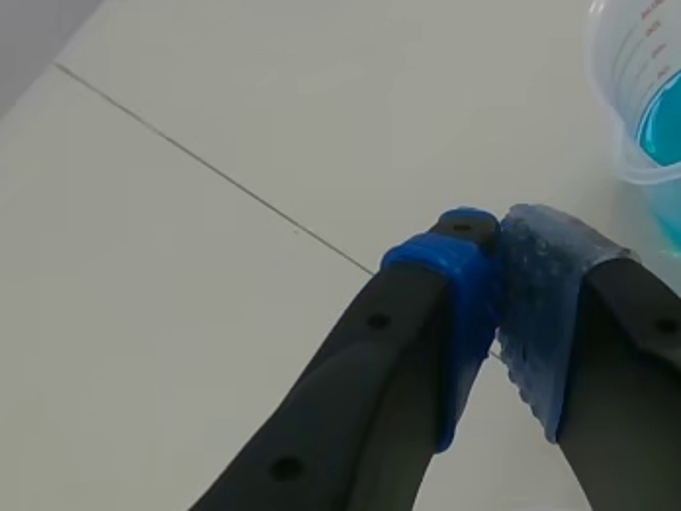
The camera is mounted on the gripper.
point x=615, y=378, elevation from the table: 18.8 cm
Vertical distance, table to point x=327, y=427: 20.9 cm
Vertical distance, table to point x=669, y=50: 4.3 cm
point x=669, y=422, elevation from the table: 19.4 cm
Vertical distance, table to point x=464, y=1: 0.0 cm
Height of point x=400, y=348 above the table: 19.9 cm
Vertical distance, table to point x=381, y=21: 0.0 cm
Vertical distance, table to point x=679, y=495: 19.2 cm
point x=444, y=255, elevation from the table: 18.5 cm
